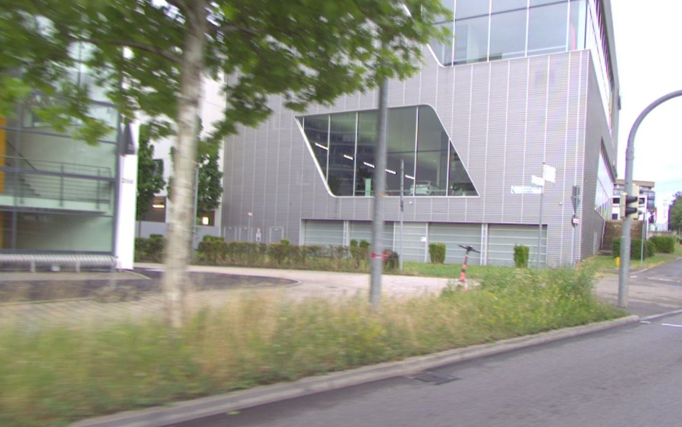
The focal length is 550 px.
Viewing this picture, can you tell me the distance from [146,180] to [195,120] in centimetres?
3001

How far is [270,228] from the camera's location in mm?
46315

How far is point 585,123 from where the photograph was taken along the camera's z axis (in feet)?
116

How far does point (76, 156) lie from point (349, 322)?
49.4 feet

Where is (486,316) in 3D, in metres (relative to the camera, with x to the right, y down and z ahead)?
(2.41, 1.67, 9.18)

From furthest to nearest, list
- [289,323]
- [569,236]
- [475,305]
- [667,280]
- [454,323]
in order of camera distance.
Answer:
[569,236] → [667,280] → [475,305] → [454,323] → [289,323]

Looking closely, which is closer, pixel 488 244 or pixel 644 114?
pixel 644 114

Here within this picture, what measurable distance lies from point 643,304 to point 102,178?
633 inches

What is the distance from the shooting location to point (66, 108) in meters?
7.77

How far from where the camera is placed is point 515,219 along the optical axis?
36974 millimetres

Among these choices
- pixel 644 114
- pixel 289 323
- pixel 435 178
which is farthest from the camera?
pixel 435 178

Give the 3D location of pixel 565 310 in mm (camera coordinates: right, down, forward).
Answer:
(4089, 1709, 10102)

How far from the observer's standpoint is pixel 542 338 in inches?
347

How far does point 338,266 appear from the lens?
2148 cm

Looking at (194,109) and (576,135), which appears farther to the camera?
(576,135)

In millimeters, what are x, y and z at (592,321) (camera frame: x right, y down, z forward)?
(4659, 1941, 10322)

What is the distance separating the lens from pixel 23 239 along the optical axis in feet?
62.3

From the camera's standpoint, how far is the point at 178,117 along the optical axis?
19.8ft

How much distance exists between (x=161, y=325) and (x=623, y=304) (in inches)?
479

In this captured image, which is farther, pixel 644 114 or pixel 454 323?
pixel 644 114

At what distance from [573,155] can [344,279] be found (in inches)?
946

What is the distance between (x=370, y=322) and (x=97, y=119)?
5180 millimetres

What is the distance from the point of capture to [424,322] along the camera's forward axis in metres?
8.19
